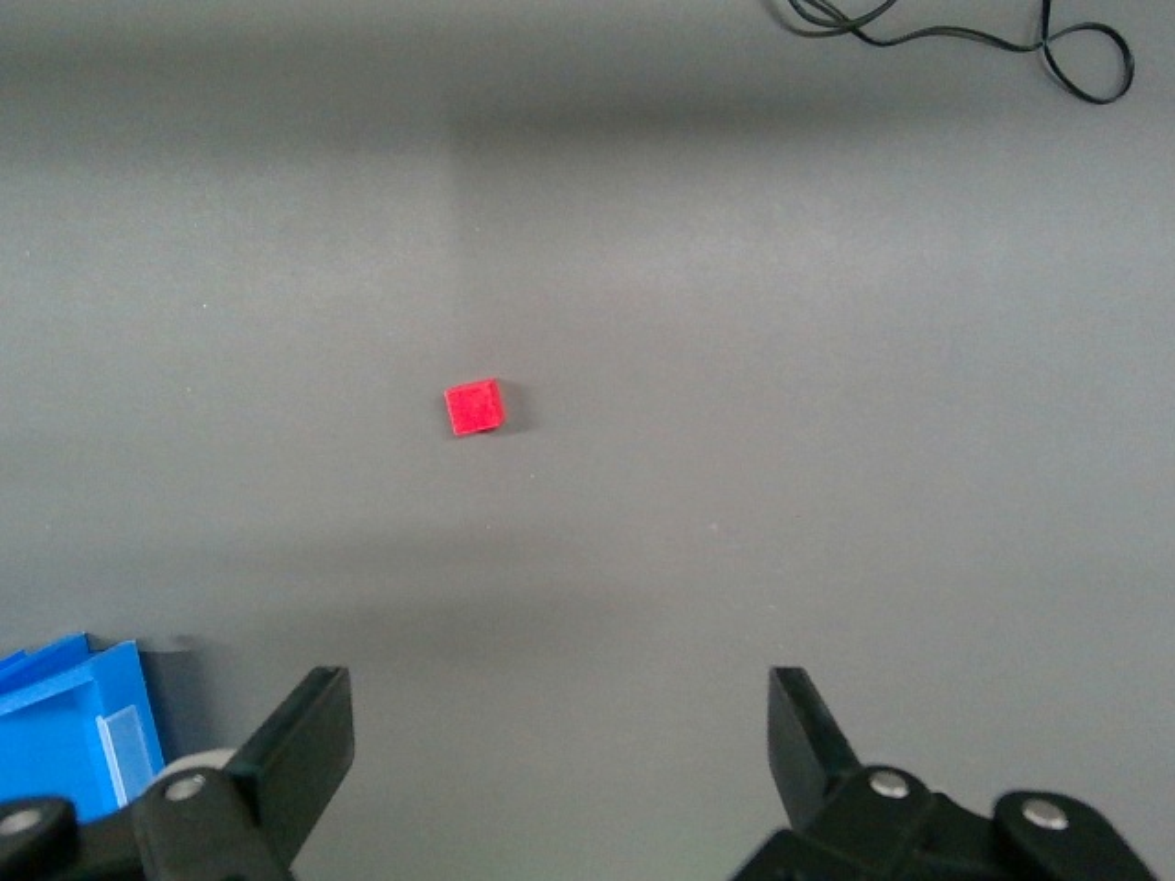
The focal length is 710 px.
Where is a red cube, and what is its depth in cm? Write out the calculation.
Pixel: (474, 402)
Endpoints: (450, 413), (502, 400)
Apparent span = sqrt((502 - 450)^2 + (413 - 400)^2) = 54 px
Actual span: about 4.1 cm
Distance = focal length * actual span / apparent span = 710 * 4.1 / 54 = 53.9 cm
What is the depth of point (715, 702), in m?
0.63
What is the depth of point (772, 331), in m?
0.57
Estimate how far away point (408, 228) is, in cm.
56.4
